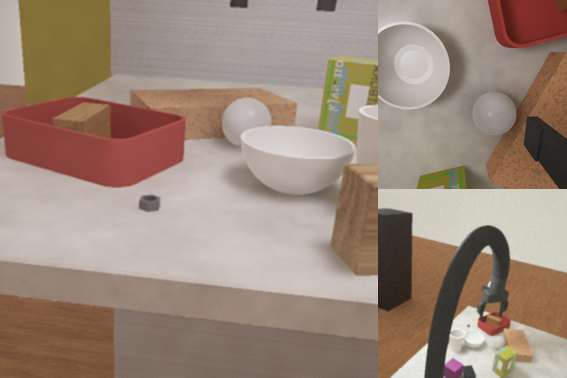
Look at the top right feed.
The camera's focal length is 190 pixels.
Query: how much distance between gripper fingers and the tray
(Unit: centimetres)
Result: approx. 21.4 cm
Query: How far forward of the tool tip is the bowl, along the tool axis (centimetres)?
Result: approx. 15.3 cm
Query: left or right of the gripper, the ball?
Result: right
